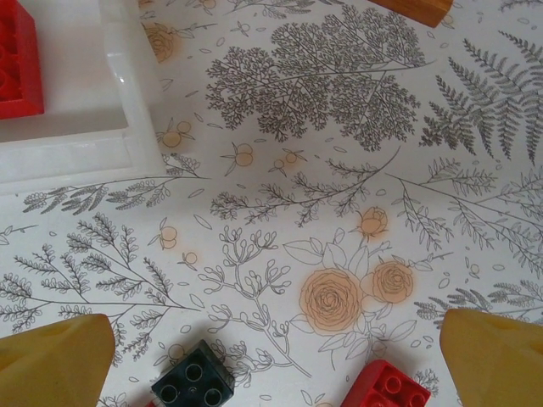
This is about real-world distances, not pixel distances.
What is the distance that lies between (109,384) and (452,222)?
234 millimetres

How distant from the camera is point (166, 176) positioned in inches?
8.19

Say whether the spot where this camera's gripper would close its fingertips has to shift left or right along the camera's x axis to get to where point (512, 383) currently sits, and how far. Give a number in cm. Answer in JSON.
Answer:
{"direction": "right", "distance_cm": 4.8}

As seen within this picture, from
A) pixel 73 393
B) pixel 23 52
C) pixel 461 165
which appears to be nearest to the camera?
pixel 73 393

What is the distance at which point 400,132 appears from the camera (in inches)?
8.84

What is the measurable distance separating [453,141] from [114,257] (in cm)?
23.4

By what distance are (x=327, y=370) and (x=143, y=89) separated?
18.5 centimetres

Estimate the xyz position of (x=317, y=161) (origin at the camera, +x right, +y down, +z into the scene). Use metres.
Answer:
(0.029, -0.027, 0.217)

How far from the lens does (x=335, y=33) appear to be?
232mm

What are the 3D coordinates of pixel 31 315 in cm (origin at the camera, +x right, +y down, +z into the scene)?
(-14.1, 6.5, 19.0)

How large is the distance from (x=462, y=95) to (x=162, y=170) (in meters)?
0.21

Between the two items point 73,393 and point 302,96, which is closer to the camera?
point 73,393

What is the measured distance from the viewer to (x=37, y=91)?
0.647ft

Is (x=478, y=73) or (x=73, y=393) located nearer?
(x=73, y=393)

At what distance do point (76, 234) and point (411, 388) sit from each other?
0.21 m

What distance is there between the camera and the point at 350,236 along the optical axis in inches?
8.32

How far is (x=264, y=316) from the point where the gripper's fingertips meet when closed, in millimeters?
112

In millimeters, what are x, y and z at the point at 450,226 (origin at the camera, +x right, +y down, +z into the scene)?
(116, 16, 217)

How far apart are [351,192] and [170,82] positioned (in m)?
0.14

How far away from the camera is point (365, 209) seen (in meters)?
0.21

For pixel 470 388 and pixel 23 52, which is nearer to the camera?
pixel 470 388

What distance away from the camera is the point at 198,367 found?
0.568 ft

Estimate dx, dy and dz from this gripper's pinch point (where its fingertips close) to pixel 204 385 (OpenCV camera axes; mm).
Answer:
(-37, 60, 79)

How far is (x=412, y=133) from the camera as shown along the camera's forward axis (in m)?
0.23

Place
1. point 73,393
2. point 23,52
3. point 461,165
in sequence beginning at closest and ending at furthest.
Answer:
point 73,393 → point 23,52 → point 461,165

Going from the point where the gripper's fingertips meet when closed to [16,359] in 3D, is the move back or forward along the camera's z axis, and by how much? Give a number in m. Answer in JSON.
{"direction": "back", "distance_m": 0.024}

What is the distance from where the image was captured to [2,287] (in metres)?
0.19
